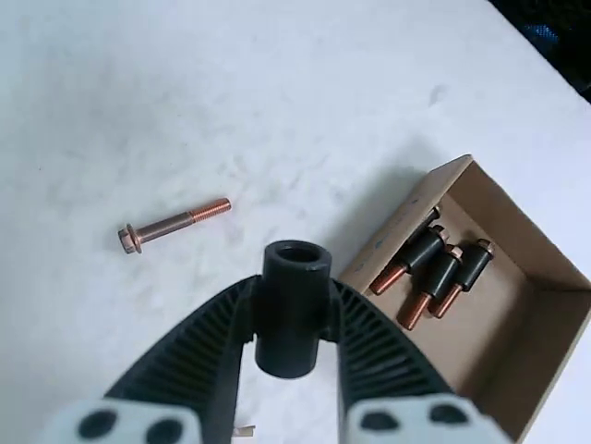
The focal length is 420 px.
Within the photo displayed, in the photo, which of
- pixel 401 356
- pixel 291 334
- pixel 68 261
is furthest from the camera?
pixel 68 261

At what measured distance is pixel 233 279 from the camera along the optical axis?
0.925 feet

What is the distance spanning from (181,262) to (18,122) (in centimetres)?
13.3

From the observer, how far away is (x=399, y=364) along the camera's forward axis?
0.092m

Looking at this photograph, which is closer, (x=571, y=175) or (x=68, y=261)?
(x=68, y=261)

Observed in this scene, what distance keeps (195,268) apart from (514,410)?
240 millimetres

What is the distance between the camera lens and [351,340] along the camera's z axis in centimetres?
10.0

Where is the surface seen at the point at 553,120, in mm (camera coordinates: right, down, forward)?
(232, -94, 389)

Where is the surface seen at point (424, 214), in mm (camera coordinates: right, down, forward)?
(78, -5, 271)

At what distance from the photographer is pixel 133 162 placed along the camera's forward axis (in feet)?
0.903

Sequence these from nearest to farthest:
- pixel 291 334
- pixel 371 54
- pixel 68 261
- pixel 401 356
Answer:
pixel 401 356
pixel 291 334
pixel 68 261
pixel 371 54

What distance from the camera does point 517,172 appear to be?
1.205 ft

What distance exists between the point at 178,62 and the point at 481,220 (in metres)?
0.259

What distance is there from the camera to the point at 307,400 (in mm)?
284

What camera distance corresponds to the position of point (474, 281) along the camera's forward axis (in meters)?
0.316

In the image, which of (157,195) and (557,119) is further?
(557,119)

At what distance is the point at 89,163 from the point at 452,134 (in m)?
0.279

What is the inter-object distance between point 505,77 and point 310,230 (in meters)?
0.238

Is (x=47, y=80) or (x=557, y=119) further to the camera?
(x=557, y=119)

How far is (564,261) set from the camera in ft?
1.009

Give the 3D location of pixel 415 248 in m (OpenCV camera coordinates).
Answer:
(0.082, 0.019, 0.309)

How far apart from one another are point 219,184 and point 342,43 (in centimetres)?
15.5

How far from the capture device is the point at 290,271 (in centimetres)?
11.9
